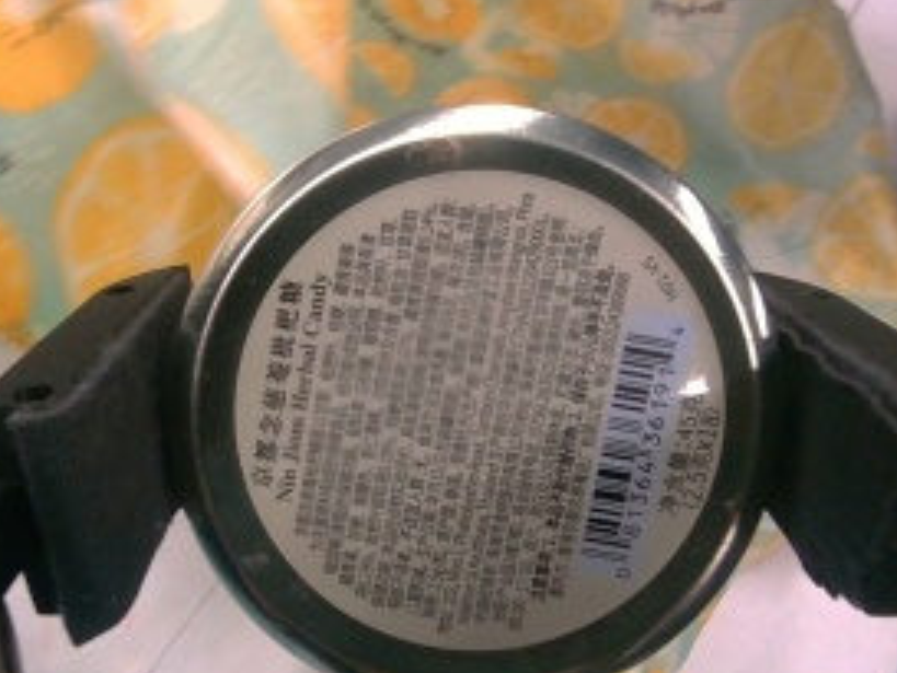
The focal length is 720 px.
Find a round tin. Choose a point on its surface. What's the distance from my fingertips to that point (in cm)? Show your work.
Where the fingertips would meet: pixel (442, 350), depth ≈ 10.8 cm
Round tin: pixel (471, 339), depth ≈ 7.1 cm
Forward = object depth - fingertip depth = 7.1 - 10.8 = -3.7 cm
Right of the fingertips ≈ 0.1 cm
Down from the fingertips ≈ 0.1 cm
Distance = √(forward² + right² + down²) = √((-3.7)² + 0.1² + 0.1²) = 3.7 cm
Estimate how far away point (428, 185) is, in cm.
7.0
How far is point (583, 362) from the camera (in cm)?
7.2
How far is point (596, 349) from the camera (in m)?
0.07
